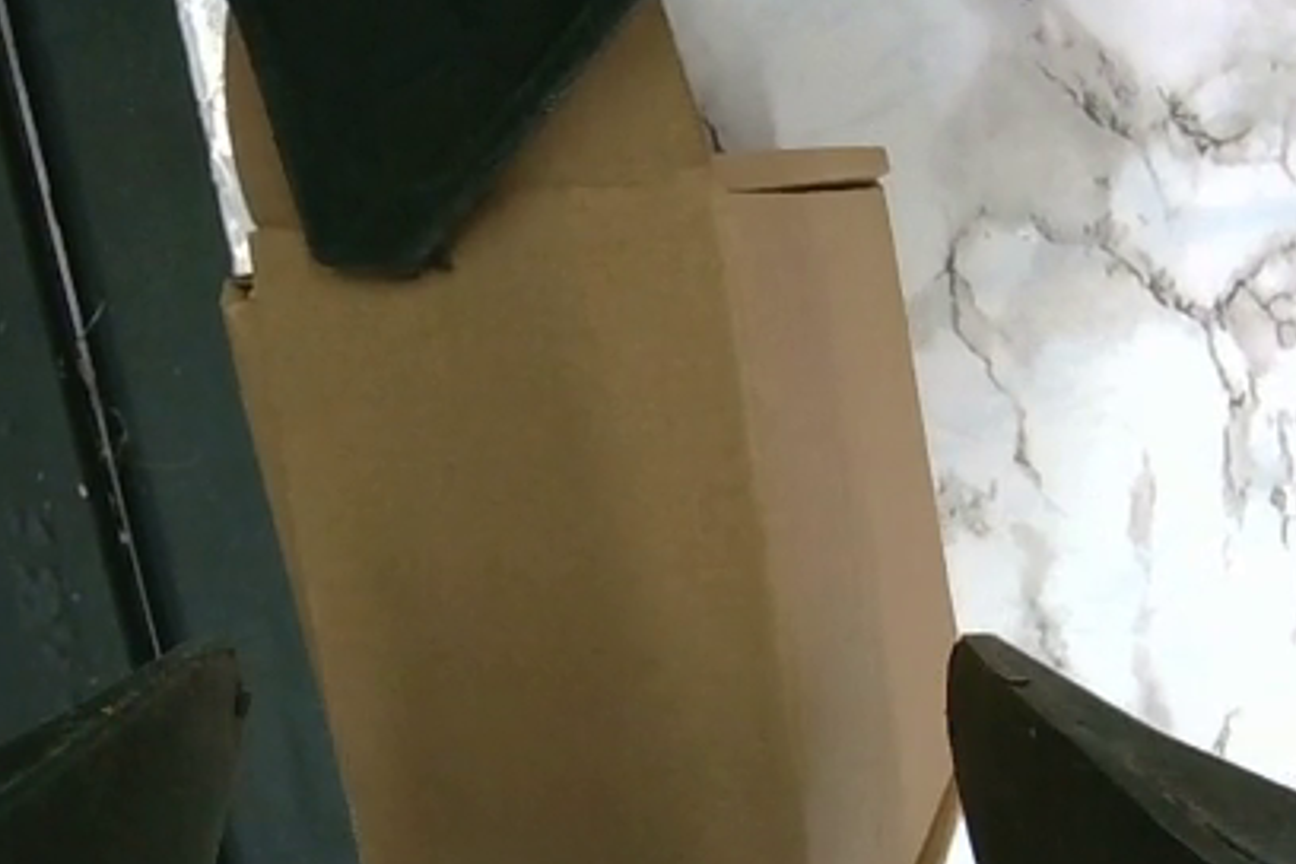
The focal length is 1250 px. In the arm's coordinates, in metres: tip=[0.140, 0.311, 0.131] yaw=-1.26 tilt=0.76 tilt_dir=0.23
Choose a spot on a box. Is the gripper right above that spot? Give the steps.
Box: pixel (567, 783)
Where the gripper would land: (586, 663)
Gap right in the picture ~ -0.002 m
Gap up in the picture ~ -0.014 m
Picture right, in the arm's axes = (cos(yaw), sin(yaw)) = (cos(-1.26), sin(-1.26)) = (0.306, -0.952)
Picture up, in the arm's axes = (-sin(yaw), cos(yaw)) = (0.952, 0.306)
Move = gap right * picture right + gap up * picture up = -0.002 * (0.306, -0.952) + (-0.014) * (0.952, 0.306) = (-0.014, -0.002) m
Goal = tip + move = (0.140, 0.311) + (-0.014, -0.002) = (0.126, 0.309) m
Distance to move = sqrt((-0.014)**2 + (-0.002)**2) = 0.014 m
Lined up (within 0.02 m)? 0.014 < 0.02, so yes
